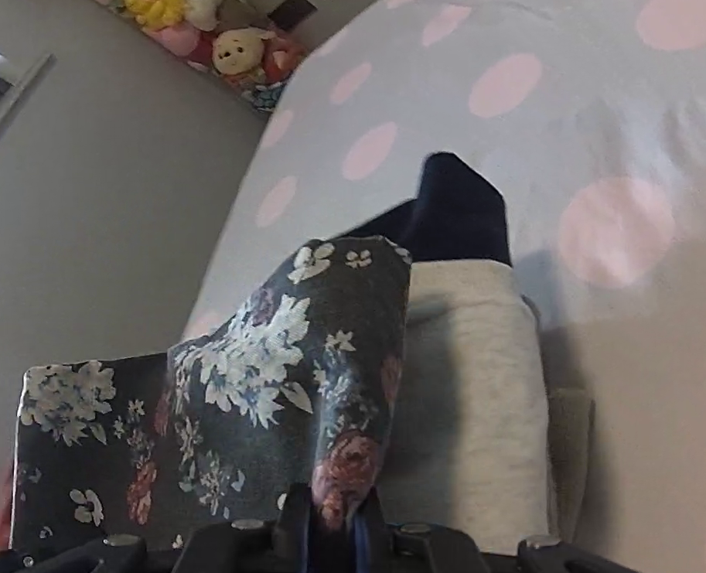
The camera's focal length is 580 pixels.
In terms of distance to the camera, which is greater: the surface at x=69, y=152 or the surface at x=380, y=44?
The surface at x=69, y=152

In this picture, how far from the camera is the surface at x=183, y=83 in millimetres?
1386 millimetres

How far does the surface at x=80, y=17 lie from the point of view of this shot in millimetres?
1238 millimetres

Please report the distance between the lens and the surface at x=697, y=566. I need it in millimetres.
177 millimetres

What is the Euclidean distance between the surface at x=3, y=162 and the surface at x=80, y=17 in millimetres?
437 millimetres

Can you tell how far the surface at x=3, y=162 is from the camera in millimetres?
1093 millimetres

